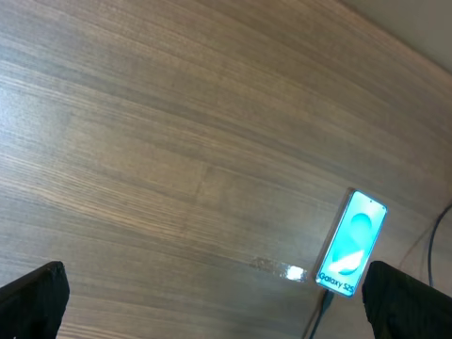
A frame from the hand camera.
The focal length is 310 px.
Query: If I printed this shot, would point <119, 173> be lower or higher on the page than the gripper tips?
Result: higher
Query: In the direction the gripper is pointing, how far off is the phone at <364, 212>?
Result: 303mm
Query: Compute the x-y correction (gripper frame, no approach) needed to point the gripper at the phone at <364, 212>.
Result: 215mm to the right / 179mm down
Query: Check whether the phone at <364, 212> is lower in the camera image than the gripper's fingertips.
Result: no
